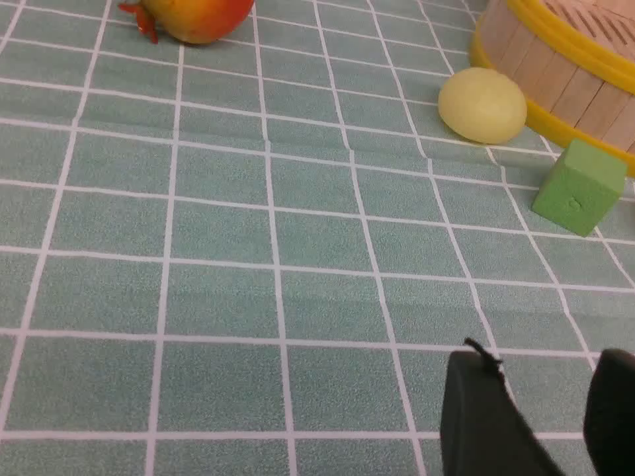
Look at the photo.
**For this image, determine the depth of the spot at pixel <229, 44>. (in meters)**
About 0.38 meters

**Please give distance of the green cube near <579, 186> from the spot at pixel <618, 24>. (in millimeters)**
About 276 millimeters

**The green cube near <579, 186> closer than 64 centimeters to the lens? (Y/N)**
Y

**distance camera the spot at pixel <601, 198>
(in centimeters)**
About 32 centimeters

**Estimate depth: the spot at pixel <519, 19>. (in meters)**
About 0.40 meters

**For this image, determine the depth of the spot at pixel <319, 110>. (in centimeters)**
About 36 centimeters

